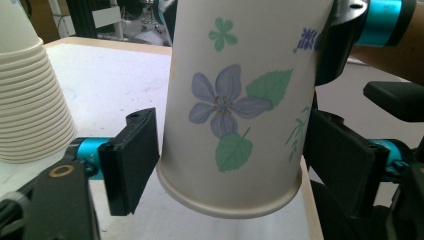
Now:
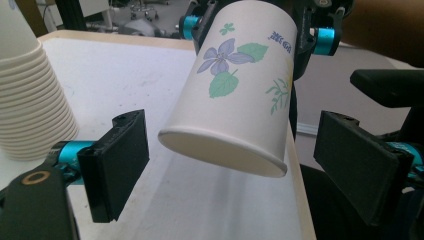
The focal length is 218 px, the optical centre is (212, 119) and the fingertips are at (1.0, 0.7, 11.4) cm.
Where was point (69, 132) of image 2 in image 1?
[66, 134]
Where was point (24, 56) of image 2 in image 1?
[23, 51]
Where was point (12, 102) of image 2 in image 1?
[7, 99]
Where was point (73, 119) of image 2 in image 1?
[71, 121]
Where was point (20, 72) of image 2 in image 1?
[17, 68]
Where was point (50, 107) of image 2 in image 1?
[48, 106]
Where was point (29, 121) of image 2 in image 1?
[25, 120]
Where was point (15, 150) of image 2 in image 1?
[7, 151]
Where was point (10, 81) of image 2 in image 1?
[6, 76]
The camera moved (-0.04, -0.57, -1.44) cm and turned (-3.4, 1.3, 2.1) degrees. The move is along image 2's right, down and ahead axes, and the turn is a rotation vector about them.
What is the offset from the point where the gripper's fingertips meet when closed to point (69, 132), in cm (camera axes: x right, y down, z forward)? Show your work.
Match in image 1: (66, 134)
Lens distortion: small
Corrected for the turn = (66, 134) rotated by (3.4, -1.3, -2.1) degrees = (60, 127)
Shift in x = 60 - 69 = -9 px, too small to triangulate
Depth ~ 23.9 cm
Right of the camera = (x - centre x) * depth / focal length = (69 - 212) * 23.9 / 218 = -15.7 cm
Down from the camera = (y - centre y) * depth / focal length = (132 - 119) * 23.9 / 218 = 1.4 cm
From the fingertips = (right, down, depth) - fingertips = (-15.7, 1.4, 23.9) - (1.0, 0.7, 11.4) = (-16.7, 0.7, 12.5) cm
Between the fingers? no
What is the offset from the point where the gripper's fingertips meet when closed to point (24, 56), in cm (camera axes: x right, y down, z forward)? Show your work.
Match in image 1: (23, 51)
Lens distortion: small
Corrected for the turn = (23, 51) rotated by (3.4, -1.3, -2.1) degrees = (8, 42)
Shift in x = 8 - 24 = -16 px
Pixels from centre = 8 - 212 = -204 px
Depth = (focal length * move right - pixels from centre * move ahead) / shift = (218 * (-0.04) - (-204) * (-1.44)) / (-16) = (-8.72 - 293.76) / (-16) = -302.48 / (-16) = 18.9 cm
Right of the camera ~ -16.5 cm
Down from the camera ~ -5.6 cm
From the fingertips = (right, down, depth) - fingertips = (-16.5, -5.6, 18.9) - (1.0, 0.7, 11.4) = (-17.5, -6.3, 7.5) cm
Between the fingers? no
